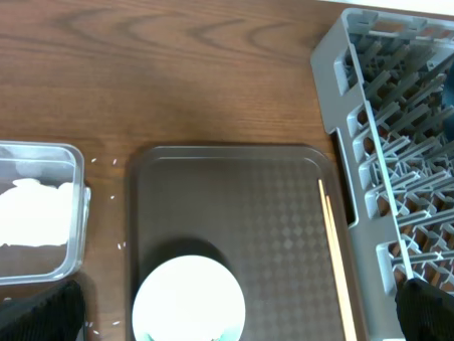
In screen terms, is the bowl located at <187, 308> up or down from the white napkin located at <0, 210>?
Down
Looking at this shot, are the fingertips on the right side of the white napkin located at <0, 210>?
Yep
Say the robot moves its gripper 0.5 m forward in the direction it's pointing. Would the fingertips end up past where they'd be level with the bowl located at <187, 308>?
Yep
